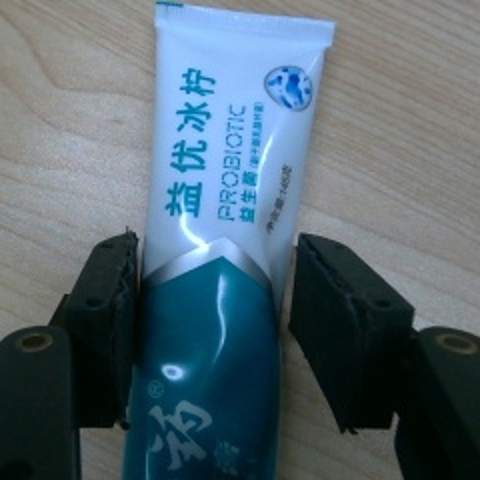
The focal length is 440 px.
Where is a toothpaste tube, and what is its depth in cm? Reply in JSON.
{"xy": [241, 61], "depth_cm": 10.6}
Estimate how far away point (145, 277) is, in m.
0.085
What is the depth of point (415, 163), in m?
0.114
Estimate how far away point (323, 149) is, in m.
0.115
